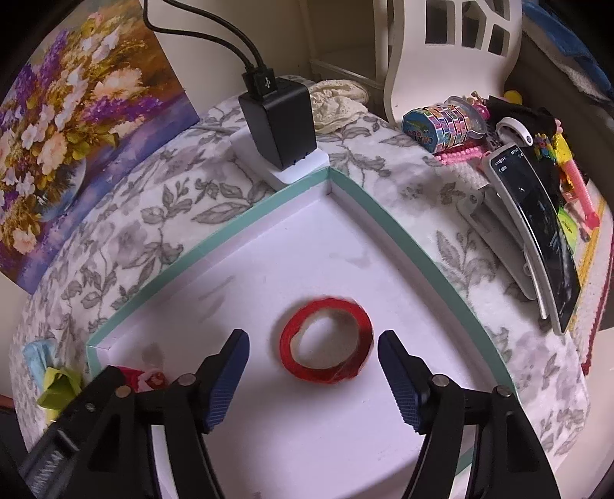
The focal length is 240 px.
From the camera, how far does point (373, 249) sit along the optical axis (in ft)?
0.564

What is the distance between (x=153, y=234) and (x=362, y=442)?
273mm

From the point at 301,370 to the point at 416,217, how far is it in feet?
0.487

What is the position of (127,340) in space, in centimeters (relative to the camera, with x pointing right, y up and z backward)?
(-17.8, -6.8, -17.0)

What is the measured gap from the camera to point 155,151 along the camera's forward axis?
0.288 m

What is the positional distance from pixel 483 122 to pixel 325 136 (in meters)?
0.232

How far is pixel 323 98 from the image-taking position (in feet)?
0.716

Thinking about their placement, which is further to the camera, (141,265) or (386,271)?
(141,265)

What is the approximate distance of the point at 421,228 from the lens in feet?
0.574

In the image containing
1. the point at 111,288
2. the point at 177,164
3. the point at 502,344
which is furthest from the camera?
the point at 177,164

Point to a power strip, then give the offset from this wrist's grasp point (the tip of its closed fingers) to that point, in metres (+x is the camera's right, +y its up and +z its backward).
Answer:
[280, 123], offset (-0.022, 0.136, -0.007)

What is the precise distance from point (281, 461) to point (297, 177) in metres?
0.212

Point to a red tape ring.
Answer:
(326,341)

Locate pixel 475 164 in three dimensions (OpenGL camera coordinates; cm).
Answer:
(19.9, 12.9, -21.4)

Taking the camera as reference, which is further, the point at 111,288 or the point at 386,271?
the point at 111,288

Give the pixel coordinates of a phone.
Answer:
(540, 230)

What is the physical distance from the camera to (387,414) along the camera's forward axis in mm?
127

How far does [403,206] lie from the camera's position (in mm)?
185

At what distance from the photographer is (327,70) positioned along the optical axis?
12.73 inches

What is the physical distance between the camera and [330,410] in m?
0.134
